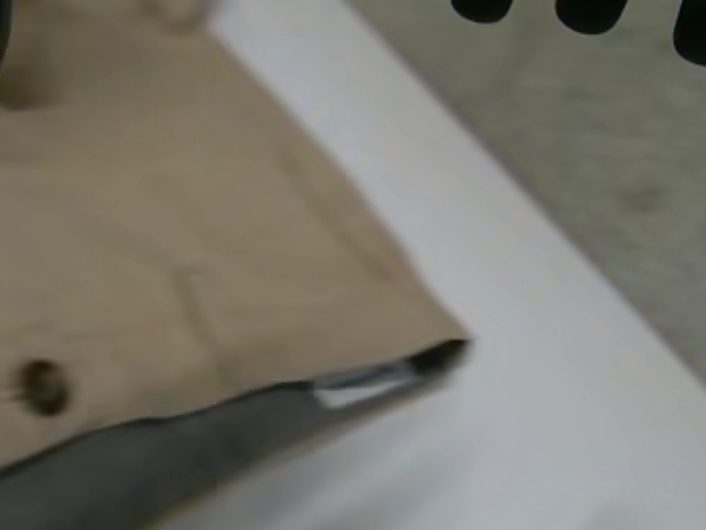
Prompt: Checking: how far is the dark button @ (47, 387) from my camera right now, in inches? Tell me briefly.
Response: Depth: 9.9 in.

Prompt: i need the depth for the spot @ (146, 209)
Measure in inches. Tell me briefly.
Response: 13.0 in, roughly.

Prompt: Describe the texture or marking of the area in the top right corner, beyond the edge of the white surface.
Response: Mottled, with blurry darker patches

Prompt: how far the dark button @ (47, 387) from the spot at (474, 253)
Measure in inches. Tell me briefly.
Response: About 13.1 in.

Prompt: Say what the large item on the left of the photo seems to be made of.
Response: It seems to be made of woven fabric.

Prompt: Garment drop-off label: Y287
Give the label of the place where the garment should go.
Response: Y287

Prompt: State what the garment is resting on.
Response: The garment is lying on a smooth white surface.

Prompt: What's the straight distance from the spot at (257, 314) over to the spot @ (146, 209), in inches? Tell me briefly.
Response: 2.5 in

